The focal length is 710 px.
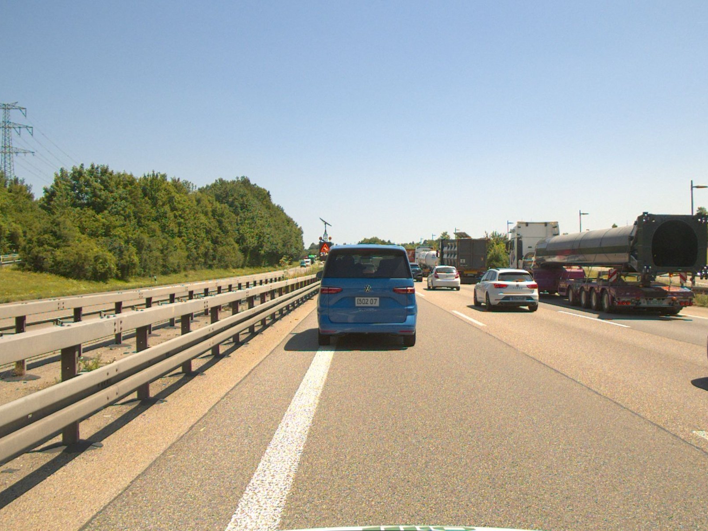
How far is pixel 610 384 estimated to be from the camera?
9228 millimetres

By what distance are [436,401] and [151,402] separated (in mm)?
3141

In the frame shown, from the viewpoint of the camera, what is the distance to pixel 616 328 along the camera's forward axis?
56.9 ft

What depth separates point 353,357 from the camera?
11.8m

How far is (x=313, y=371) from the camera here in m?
10.3

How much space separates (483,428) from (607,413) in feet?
5.11

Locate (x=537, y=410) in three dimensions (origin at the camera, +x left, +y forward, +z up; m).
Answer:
(-1.94, 7.49, -1.46)

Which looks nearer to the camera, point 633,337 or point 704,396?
point 704,396

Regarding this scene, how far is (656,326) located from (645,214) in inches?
173

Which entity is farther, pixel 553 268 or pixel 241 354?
pixel 553 268

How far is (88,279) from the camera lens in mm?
70135

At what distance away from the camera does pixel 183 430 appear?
6.80 m

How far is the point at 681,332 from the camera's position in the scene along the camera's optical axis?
54.2 feet

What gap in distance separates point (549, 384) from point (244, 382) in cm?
396

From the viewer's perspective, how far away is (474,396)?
8.27 metres

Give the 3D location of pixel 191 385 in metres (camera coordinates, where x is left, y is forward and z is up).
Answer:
(2.08, 9.23, -1.46)

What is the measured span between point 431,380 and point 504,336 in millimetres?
6204

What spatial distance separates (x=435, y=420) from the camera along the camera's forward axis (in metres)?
7.04

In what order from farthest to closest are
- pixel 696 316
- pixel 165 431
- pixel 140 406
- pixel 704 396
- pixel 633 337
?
pixel 696 316 > pixel 633 337 > pixel 704 396 > pixel 140 406 > pixel 165 431

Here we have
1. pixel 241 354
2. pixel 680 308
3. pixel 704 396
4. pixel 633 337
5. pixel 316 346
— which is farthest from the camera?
pixel 680 308

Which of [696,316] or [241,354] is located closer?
[241,354]

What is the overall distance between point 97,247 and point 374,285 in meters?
69.2

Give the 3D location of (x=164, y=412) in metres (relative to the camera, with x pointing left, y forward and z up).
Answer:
(1.98, 7.57, -1.47)
